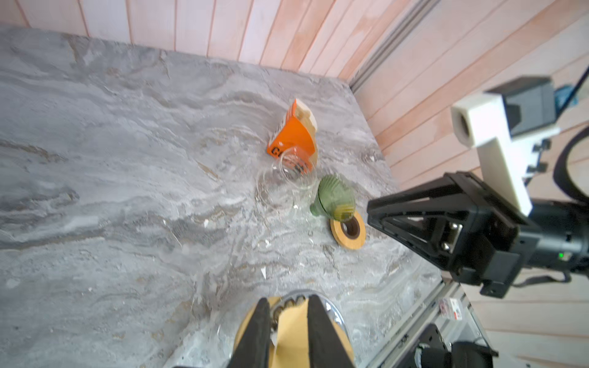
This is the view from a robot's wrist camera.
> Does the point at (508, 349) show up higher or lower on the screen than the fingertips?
lower
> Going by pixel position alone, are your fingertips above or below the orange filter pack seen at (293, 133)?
below
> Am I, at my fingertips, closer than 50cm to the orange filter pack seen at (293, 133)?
yep
